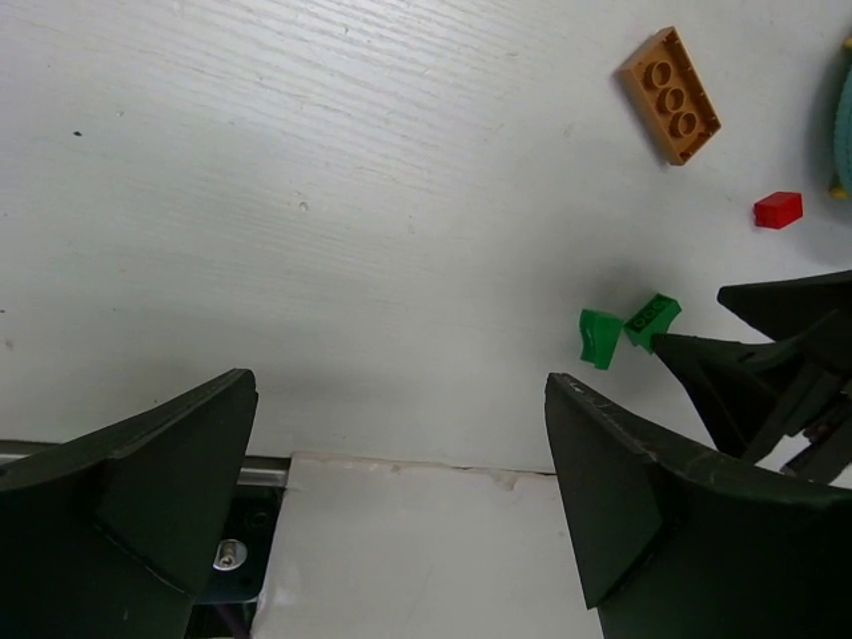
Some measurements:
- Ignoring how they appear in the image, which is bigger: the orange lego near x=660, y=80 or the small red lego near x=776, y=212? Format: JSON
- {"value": "orange lego"}
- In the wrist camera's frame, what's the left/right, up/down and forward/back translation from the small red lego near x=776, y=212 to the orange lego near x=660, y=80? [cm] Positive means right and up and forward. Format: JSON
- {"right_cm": -9.2, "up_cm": 6.0, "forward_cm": -4.3}
